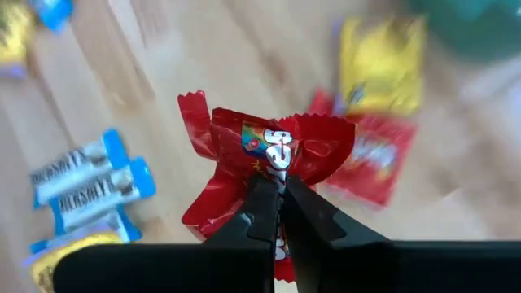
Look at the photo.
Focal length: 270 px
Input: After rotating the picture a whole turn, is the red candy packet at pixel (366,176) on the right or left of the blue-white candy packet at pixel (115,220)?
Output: right
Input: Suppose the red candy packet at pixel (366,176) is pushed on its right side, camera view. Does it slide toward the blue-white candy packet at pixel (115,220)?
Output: yes
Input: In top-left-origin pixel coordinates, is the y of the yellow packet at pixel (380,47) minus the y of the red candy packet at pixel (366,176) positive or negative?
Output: negative
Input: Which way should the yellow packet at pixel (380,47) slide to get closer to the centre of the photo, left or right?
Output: left
